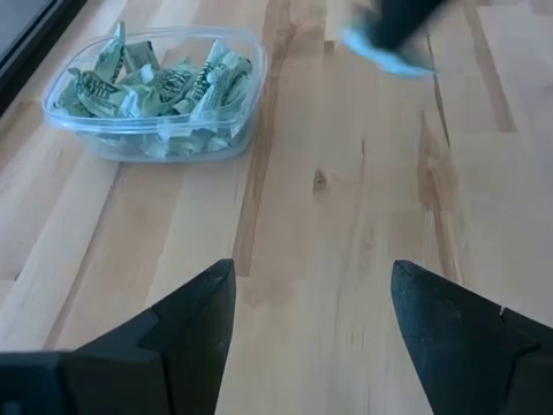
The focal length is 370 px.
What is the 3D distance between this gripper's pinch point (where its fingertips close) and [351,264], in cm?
10.1

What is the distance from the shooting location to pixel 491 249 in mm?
199

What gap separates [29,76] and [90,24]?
0.09 metres

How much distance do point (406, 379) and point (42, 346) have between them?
189 mm

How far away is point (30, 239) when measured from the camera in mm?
241

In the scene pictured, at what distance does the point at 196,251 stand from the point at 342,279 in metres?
0.09

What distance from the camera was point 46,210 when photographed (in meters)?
0.25

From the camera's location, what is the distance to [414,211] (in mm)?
218

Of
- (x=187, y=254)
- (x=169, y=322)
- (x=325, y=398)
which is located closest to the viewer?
(x=169, y=322)

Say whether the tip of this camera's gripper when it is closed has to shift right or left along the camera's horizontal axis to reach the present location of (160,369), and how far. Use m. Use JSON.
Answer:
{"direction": "left", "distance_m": 0.029}

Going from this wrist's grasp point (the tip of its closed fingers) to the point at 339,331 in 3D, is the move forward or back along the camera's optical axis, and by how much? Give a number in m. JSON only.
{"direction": "forward", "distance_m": 0.076}

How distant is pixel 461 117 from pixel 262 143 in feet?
0.46

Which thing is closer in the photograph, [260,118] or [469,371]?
[469,371]

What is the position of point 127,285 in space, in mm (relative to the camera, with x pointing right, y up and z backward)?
(-86, -45, -214)

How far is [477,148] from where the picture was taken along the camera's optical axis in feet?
0.78

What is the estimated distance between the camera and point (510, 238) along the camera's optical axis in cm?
20.1

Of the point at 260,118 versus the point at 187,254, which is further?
the point at 260,118

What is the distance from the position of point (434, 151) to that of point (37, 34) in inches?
14.92

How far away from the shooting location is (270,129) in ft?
0.89

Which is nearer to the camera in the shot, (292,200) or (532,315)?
(532,315)

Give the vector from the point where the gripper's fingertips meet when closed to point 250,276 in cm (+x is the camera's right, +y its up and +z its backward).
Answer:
(-2.6, -1.8, -9.9)

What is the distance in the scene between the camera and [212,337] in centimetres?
8.1

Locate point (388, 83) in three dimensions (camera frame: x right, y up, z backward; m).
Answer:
(0.085, 0.094, -0.283)

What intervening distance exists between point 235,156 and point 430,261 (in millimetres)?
142

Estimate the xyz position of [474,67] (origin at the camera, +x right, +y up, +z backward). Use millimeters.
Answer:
(151, 107, -282)

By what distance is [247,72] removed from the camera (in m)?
0.25

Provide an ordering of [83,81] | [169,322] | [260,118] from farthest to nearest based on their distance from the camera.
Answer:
1. [260,118]
2. [83,81]
3. [169,322]
